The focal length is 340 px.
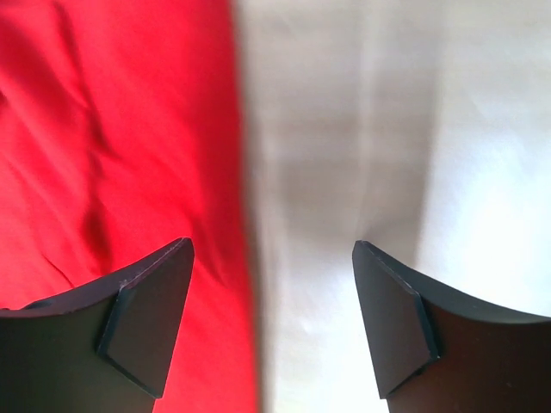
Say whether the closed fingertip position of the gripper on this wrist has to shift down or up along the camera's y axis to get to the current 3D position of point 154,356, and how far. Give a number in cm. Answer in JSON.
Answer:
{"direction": "down", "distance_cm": 2.9}

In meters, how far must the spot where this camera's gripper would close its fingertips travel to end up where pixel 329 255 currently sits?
0.03

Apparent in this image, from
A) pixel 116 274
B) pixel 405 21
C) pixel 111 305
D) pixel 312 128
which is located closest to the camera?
pixel 111 305

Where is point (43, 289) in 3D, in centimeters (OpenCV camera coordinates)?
(-15.6, 5.6, 22.4)

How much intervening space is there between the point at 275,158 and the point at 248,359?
11.7 centimetres

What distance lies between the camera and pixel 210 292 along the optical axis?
18.2 centimetres

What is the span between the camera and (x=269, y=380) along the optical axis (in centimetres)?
19.2

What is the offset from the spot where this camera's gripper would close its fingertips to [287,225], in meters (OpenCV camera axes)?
(0.008, -0.009, 0.010)

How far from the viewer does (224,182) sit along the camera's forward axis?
163 mm

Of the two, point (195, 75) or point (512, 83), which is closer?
point (512, 83)

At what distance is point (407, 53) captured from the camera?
12.4 cm

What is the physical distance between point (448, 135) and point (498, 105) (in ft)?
0.06

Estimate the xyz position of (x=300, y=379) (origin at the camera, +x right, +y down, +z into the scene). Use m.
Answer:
(0.013, 0.095, 0.185)

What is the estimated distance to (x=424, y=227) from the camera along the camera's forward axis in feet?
0.46

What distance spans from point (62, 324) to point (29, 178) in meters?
0.17

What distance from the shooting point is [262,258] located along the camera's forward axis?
16.9 cm

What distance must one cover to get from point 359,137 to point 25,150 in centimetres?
18.3

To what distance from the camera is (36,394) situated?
59 millimetres

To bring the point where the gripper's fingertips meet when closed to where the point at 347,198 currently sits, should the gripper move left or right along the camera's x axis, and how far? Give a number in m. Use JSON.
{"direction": "right", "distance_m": 0.034}

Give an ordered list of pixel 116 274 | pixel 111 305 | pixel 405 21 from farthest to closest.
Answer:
pixel 405 21 → pixel 116 274 → pixel 111 305

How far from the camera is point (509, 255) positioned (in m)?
0.13

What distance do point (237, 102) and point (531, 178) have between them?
0.395 feet

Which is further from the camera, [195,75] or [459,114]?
[195,75]

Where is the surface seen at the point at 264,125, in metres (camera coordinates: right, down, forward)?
(-0.005, -0.036, 0.149)

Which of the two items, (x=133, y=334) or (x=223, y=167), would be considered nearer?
(x=133, y=334)

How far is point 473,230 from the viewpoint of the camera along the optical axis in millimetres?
135

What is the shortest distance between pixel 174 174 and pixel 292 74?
2.97 inches
